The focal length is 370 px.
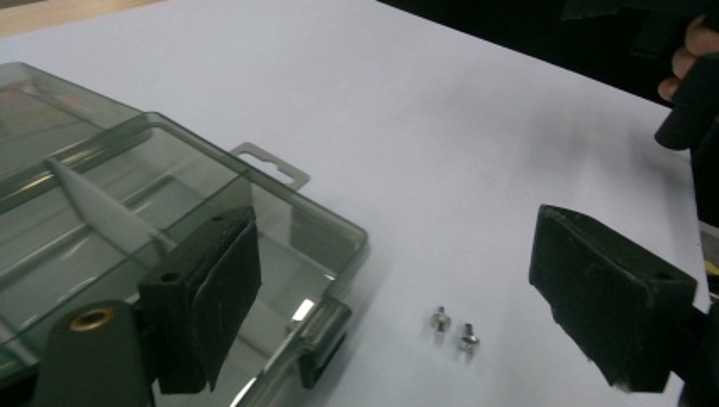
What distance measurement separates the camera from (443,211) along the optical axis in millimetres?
225

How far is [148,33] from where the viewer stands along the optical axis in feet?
1.017

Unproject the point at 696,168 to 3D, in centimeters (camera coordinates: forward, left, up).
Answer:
(31.1, -28.6, 3.0)

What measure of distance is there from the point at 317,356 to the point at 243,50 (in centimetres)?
27.9

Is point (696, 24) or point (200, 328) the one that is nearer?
point (200, 328)

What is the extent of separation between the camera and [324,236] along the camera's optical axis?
166 mm

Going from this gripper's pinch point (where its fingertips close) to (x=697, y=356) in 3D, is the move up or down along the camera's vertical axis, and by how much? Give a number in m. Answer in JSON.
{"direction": "down", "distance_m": 0.017}

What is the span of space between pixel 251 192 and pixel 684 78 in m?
0.277

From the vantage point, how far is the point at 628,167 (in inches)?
11.39

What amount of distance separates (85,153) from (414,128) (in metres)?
0.204

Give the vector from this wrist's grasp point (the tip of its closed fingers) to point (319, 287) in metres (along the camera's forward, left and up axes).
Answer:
(0.063, 0.029, -0.033)

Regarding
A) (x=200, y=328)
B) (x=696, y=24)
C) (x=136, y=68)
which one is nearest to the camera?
(x=200, y=328)

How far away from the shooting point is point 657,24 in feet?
0.789

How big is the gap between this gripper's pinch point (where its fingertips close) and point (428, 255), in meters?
0.094

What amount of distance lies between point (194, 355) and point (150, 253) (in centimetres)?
8.3

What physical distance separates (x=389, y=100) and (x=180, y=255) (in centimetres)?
25.1

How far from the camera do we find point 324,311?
129 mm

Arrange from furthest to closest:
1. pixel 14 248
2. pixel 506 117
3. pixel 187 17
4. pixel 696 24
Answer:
1. pixel 187 17
2. pixel 506 117
3. pixel 696 24
4. pixel 14 248

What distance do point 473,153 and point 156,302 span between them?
0.245 metres

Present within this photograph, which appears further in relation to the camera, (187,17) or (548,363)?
(187,17)

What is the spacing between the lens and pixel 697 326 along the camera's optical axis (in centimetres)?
6.3

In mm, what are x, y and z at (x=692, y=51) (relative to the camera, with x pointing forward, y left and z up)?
(228, -207, 95)

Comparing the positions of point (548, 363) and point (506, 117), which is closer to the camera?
point (548, 363)

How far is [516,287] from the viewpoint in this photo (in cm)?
19.6

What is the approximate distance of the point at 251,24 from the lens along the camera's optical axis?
1.154 ft

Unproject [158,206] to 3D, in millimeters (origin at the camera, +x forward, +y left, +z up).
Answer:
(193, 106, -1)

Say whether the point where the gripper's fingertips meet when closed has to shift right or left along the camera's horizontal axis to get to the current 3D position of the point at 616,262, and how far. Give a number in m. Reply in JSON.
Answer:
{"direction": "right", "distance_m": 0.039}
